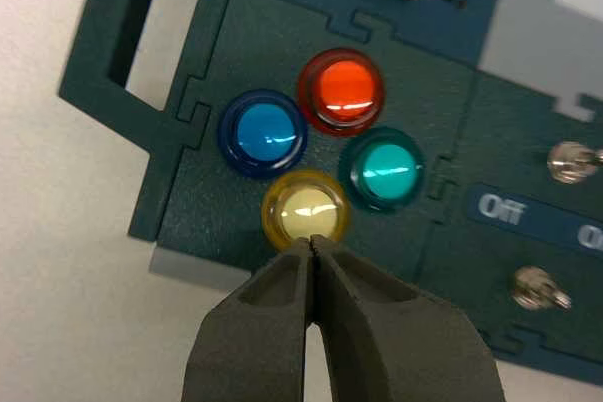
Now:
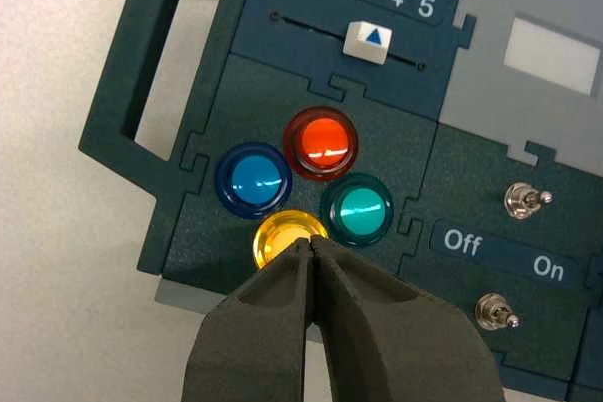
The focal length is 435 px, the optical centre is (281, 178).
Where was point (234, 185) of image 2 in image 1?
[240, 140]
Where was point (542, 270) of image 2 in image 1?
[589, 241]
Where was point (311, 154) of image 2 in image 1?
[330, 105]
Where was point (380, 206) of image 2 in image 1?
[409, 166]
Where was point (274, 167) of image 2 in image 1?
[287, 119]
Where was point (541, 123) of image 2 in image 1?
[596, 72]
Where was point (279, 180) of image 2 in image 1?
[293, 135]
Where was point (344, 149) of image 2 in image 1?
[368, 99]
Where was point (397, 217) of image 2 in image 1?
[428, 179]
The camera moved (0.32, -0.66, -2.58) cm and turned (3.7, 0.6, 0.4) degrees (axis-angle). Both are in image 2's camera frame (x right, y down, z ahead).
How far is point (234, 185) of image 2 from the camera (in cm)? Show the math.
In image 1: (240, 140)
Lens distortion: small
With the camera's turn undone = (240, 140) rotated by (-3.7, -0.6, -0.4) degrees = (235, 168)
Disparity in y = 168 - 185 = -17 px
Pixels from centre = 168 - 178 = -10 px
Depth = (focal length * move down - pixels from centre * move ahead) / disparity = (435 * (-0.66) - (-10) * (-2.58)) / (-17) = (-287.1 - 25.8) / (-17) = -312.9 / (-17) = 18.4 cm
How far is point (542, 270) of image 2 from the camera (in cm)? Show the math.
In image 1: (589, 241)
Lens distortion: small
With the camera's turn undone = (589, 241) rotated by (-3.7, -0.6, -0.4) degrees = (586, 267)
Disparity in x = 586 - 542 = 44 px
Pixels from centre = 586 - 281 = 305 px
Depth = (focal length * move right - pixels from centre * move ahead) / disparity = (435 * 0.32 - 305 * (-2.58)) / 44 = (139.2 - (-786.9)) / 44 = 926.1 / 44 = 21.0 cm
